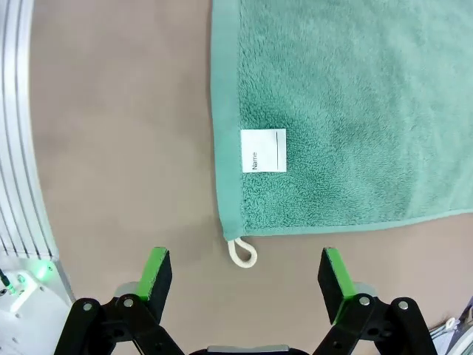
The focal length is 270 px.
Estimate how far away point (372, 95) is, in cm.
17.8
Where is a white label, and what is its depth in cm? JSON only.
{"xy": [262, 151], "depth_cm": 18.6}
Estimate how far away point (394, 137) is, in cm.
19.0
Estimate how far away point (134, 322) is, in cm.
8.3
